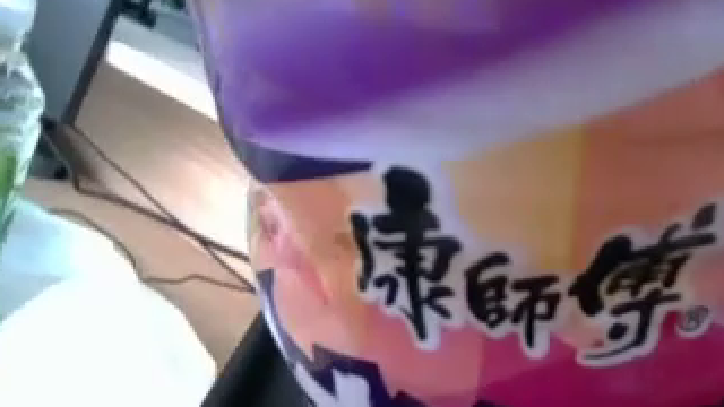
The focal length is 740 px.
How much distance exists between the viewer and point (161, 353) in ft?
1.352

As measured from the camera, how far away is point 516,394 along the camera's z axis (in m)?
0.062

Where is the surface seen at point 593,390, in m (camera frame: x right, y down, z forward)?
(0.020, 0.016, 0.061)

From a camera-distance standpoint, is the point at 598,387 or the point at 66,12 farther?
the point at 66,12

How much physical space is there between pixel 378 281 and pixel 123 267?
433 mm

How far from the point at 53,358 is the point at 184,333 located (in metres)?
0.066

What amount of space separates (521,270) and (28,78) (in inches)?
17.36

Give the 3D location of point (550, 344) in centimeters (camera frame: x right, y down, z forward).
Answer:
(1.6, 1.2, 5.9)

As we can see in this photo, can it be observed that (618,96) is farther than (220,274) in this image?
No

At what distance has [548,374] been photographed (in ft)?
0.199

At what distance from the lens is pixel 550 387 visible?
6.1cm

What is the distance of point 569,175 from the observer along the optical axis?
51 millimetres

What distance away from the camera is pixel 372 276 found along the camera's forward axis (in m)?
0.061

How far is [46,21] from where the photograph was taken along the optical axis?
0.704 m

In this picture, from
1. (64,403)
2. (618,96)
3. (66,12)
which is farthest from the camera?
(66,12)

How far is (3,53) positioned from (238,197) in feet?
1.053

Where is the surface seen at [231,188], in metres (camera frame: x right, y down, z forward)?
(-0.122, -0.013, 0.741)

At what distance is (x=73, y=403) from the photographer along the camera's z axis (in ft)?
1.219

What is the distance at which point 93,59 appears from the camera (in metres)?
0.692

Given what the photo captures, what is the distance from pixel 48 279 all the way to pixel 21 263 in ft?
0.070

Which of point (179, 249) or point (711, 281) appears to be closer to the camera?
point (711, 281)

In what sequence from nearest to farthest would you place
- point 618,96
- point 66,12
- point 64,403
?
1. point 618,96
2. point 64,403
3. point 66,12
